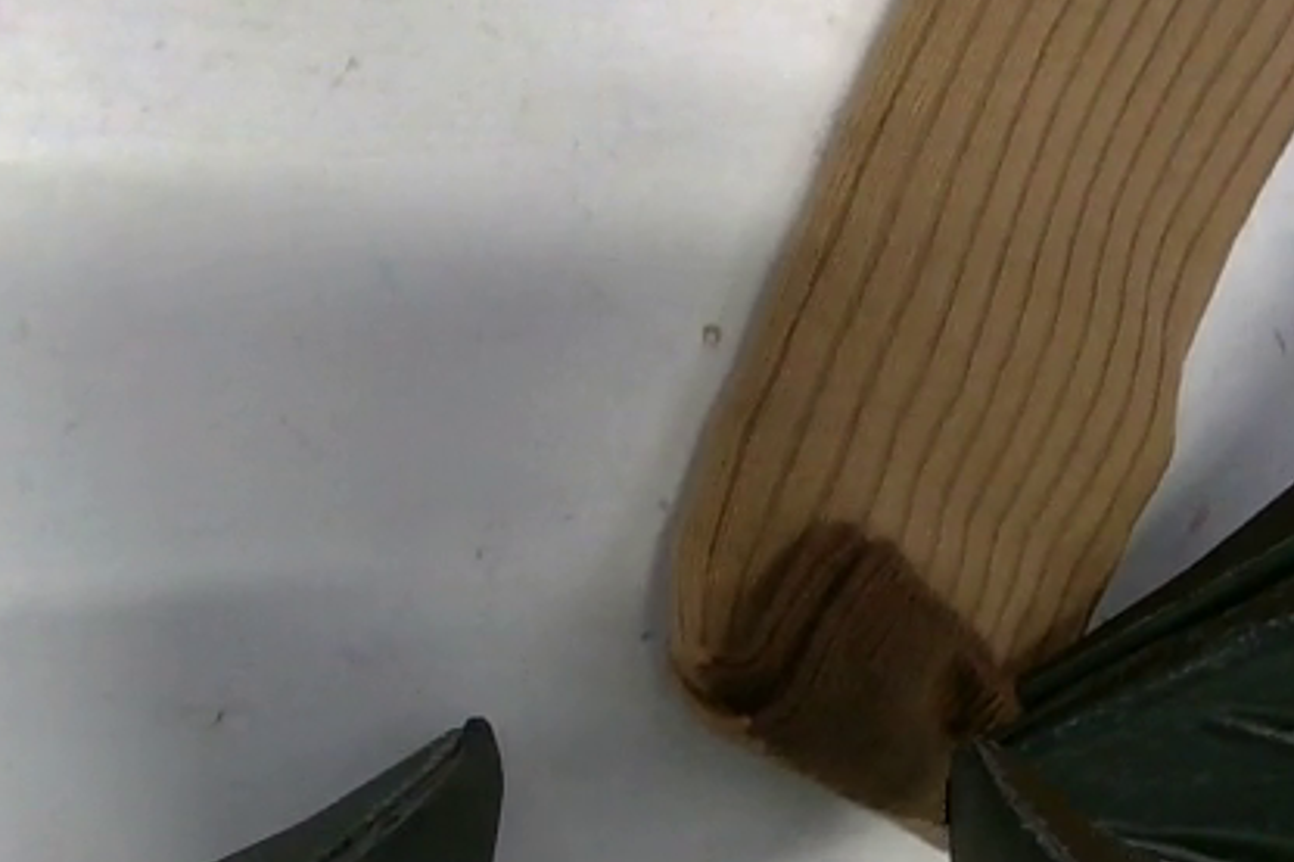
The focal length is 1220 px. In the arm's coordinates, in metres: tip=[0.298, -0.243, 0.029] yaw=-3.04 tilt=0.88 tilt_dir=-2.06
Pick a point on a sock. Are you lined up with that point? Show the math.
Sock: pixel (934, 455)
Spot straight below the gripper: (644, 725)
Gap right in the picture ≈ 0.041 m
Gap up in the picture ≈ 0.036 m
Picture right, in the arm's axes = (cos(yaw), sin(yaw)) = (cos(-3.04), sin(-3.04)) = (-0.995, -0.101)
Picture up, in the arm's axes = (-sin(yaw), cos(yaw)) = (0.101, -0.995)
Move = gap right × picture right + gap up × picture up = 0.041 × (-0.995, -0.101) + 0.036 × (0.101, -0.995) = (-0.037, -0.040) m
New position = tip + move = (0.298, -0.243) + (-0.037, -0.040) = (0.261, -0.283) m
Distance to move = √((-0.037)² + (-0.040)²) = 0.054 m
Lined up (within 0.02 m)? 0.054 ≥ 0.02, so no
